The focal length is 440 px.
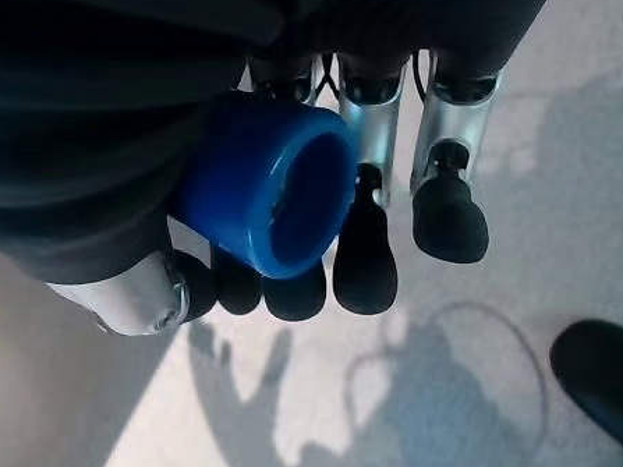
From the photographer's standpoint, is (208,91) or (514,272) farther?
(514,272)

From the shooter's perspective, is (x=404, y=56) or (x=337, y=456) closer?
(x=404, y=56)

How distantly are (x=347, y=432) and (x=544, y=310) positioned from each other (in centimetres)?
19.2

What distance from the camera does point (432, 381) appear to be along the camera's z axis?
35.9 centimetres

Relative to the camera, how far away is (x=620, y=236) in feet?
1.170

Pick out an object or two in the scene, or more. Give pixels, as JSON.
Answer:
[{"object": "blue handle", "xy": [269, 188]}]

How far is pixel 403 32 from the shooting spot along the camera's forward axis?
8.4 centimetres

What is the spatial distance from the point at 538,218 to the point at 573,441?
179 millimetres

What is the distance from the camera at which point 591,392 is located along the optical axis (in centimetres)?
31.0

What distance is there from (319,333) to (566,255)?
0.711 feet

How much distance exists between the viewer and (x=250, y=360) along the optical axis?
1.326 feet

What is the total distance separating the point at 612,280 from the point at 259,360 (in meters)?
0.301

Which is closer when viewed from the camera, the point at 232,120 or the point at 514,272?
the point at 232,120

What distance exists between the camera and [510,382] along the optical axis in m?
0.343

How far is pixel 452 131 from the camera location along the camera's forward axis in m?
0.125

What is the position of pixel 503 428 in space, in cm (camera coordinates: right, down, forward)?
(15.1, 15.3, 33.2)

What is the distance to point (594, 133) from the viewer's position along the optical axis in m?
0.390

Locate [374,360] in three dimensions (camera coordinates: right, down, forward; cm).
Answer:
(5.5, 11.1, 37.7)
